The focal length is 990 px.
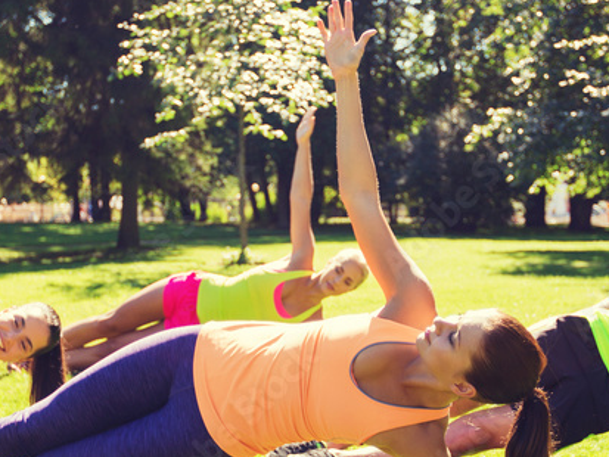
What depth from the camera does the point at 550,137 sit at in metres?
19.1

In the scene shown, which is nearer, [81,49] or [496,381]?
[496,381]

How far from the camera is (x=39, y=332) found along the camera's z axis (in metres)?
4.73

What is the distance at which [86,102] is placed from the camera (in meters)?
21.2

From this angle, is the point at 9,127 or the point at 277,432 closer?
the point at 277,432

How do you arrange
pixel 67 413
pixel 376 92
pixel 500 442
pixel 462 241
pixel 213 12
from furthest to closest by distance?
pixel 376 92 > pixel 462 241 > pixel 213 12 > pixel 500 442 > pixel 67 413

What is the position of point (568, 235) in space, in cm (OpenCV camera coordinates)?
(958, 24, 3604)

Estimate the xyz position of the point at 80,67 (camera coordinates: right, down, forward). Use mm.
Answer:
(-4593, -3307, 20334)

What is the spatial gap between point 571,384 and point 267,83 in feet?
44.8

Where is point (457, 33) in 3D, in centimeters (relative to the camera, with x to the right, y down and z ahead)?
(550, -701, 3565)

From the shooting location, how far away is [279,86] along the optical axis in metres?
18.9

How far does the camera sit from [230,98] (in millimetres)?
17928

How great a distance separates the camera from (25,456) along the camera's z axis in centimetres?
414

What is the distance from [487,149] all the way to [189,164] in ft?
48.1

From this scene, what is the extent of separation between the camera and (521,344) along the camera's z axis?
337 cm

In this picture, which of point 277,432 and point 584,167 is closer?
point 277,432

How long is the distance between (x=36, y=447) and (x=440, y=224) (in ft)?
107

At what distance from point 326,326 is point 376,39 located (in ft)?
106

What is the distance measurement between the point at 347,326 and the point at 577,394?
1858 mm

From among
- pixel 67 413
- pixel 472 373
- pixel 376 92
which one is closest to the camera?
pixel 472 373

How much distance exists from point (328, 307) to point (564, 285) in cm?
502

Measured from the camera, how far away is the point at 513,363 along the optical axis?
3359mm

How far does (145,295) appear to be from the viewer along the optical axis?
23.6 ft
